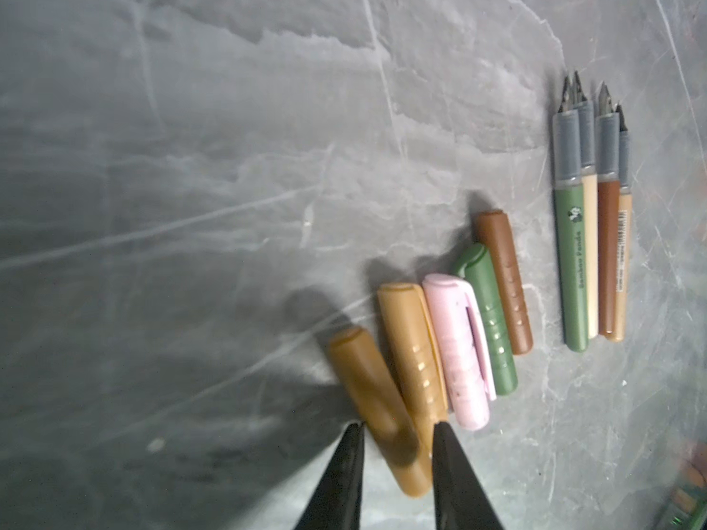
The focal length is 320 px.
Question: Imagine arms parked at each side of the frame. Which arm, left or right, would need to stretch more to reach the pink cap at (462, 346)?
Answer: left

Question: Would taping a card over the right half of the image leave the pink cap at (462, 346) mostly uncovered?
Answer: no

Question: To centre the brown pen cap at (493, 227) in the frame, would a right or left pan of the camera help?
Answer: right

